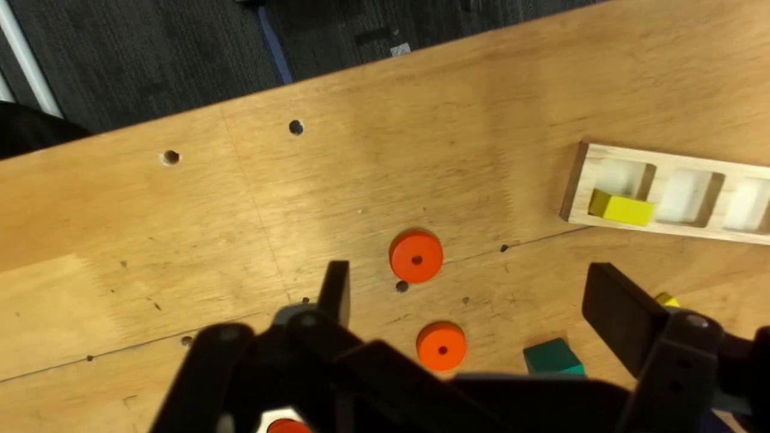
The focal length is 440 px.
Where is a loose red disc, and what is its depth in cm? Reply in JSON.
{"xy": [425, 252], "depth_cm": 30.0}
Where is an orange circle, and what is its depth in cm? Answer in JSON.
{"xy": [450, 344], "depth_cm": 32.5}
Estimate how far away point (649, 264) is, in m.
0.328
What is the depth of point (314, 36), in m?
1.093
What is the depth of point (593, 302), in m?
0.155
